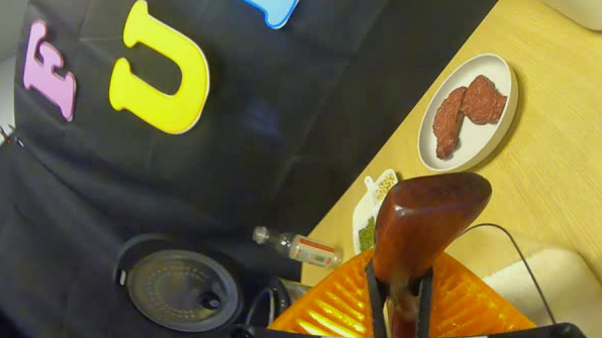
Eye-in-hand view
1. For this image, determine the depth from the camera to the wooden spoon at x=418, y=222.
approximately 8.1 centimeters
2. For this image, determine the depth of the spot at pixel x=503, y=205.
approximately 30.8 centimeters
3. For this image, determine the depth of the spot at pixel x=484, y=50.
approximately 46.2 centimeters
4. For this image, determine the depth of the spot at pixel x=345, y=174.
approximately 89.9 centimeters
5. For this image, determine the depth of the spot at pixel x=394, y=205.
approximately 8.3 centimeters
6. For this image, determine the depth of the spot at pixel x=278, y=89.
approximately 77.8 centimeters
